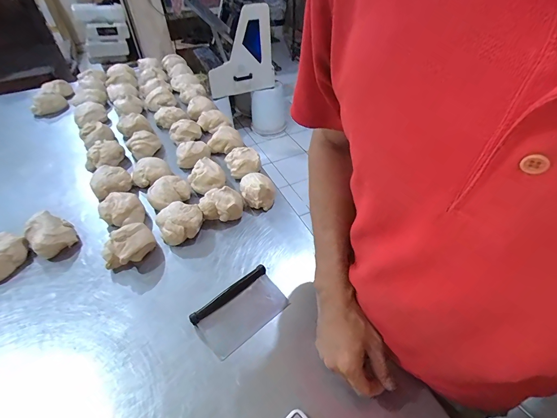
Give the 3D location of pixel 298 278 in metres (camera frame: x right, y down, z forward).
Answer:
(0.039, 0.140, 0.597)

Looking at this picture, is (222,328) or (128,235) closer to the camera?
(222,328)

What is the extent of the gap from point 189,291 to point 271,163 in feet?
5.207

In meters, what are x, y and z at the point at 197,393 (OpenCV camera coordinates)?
(-0.122, 0.276, 0.445)

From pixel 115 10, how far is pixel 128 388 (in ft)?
7.712

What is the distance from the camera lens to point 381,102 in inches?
8.89

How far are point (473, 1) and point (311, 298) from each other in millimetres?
486

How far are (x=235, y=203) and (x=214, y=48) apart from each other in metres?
1.909

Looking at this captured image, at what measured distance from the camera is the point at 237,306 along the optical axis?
0.537 meters

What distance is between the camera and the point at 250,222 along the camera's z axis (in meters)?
0.689

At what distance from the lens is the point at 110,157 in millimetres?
833

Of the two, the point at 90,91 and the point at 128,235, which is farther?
the point at 90,91

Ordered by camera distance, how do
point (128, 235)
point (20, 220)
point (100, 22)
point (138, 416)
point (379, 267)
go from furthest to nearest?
point (100, 22)
point (20, 220)
point (128, 235)
point (138, 416)
point (379, 267)

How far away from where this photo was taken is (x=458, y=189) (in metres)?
0.186

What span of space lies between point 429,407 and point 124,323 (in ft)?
1.684

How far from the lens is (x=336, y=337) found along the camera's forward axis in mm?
408

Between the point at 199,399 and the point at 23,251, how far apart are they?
1.634 feet

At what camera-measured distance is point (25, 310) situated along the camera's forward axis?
54.6 cm

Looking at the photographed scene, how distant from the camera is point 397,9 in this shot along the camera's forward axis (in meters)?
0.191

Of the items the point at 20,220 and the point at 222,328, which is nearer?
the point at 222,328

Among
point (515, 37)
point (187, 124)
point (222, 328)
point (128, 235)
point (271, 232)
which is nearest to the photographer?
point (515, 37)

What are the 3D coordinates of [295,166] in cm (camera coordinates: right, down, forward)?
(12.1, -29.8, 209.0)

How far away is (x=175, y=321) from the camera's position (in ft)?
1.728
